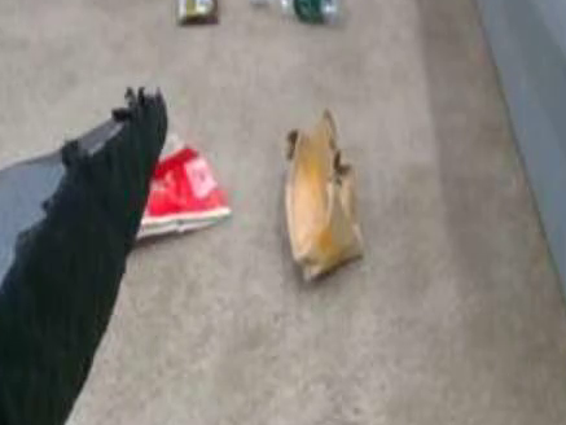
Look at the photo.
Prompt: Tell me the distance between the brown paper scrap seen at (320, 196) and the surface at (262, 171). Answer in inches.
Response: That's roughly 5.3 in.

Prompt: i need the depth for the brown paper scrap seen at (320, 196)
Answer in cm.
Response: The brown paper scrap seen at (320, 196) sits about 72.9 cm away.

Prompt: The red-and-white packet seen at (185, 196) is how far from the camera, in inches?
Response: It's roughly 30.3 in from the lens.

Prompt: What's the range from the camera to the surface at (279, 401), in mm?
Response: 601 mm.

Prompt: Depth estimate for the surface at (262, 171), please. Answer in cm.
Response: 84.2 cm from the camera.

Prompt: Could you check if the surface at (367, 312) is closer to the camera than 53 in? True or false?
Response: true

